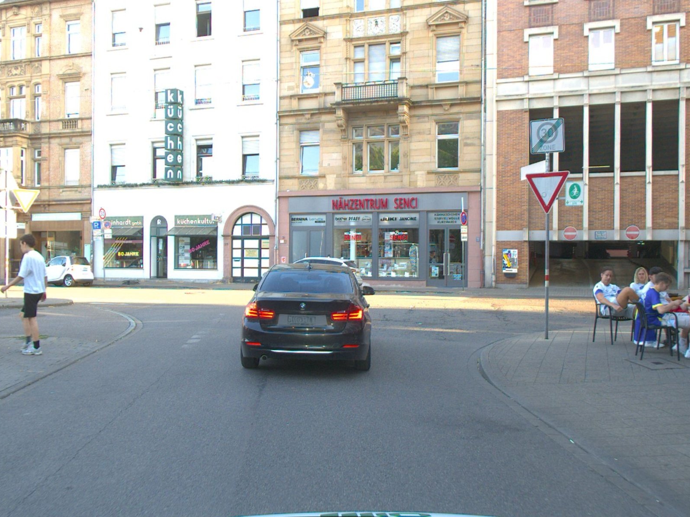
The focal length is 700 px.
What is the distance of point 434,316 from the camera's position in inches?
694

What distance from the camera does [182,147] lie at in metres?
37.8

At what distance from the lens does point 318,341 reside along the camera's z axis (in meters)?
8.64

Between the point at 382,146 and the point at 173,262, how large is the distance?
1359 cm

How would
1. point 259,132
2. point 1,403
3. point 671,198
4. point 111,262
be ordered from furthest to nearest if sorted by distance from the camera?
point 111,262 > point 259,132 > point 671,198 > point 1,403

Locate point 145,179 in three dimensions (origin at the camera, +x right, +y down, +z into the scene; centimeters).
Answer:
(-1130, -428, 3922)

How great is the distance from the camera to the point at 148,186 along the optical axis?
3909cm

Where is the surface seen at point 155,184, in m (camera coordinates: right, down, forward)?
(-10.74, -4.00, 39.22)

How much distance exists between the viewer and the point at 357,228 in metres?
35.2

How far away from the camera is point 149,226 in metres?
39.2

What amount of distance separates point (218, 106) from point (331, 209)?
854cm

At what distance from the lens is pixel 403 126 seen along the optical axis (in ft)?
111

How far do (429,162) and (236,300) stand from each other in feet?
46.4

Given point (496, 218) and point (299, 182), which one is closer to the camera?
point (496, 218)

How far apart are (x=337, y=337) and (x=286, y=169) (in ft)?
93.0

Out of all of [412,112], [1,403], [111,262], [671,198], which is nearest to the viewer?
[1,403]

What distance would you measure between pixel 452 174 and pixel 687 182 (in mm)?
10259

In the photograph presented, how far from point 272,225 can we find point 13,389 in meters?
28.3

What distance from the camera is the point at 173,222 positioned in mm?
38642

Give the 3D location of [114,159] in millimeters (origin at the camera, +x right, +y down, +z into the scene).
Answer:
(-13326, -5492, 40166)

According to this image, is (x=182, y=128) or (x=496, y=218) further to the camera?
(x=182, y=128)

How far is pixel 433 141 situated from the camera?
33.9 metres

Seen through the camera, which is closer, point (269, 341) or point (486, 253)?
point (269, 341)
